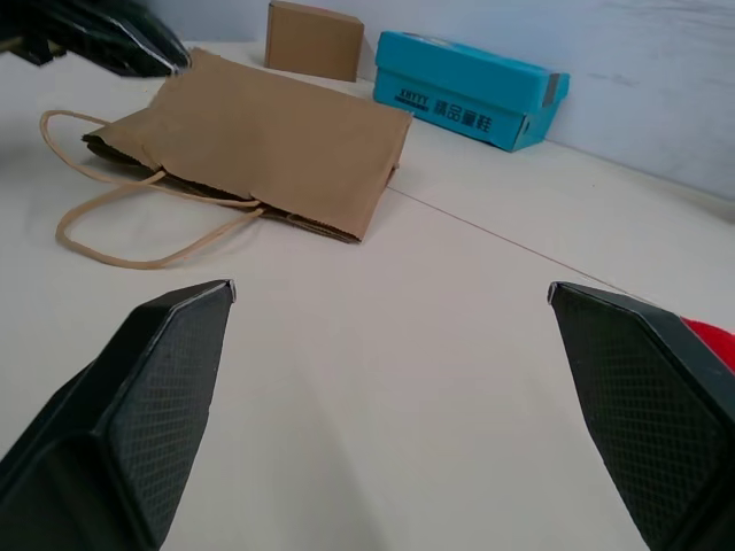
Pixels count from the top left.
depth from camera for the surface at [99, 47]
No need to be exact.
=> 189 millimeters
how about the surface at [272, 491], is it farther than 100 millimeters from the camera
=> Yes
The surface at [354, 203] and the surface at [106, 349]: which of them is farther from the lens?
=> The surface at [354, 203]
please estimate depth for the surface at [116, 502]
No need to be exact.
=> 58 millimeters
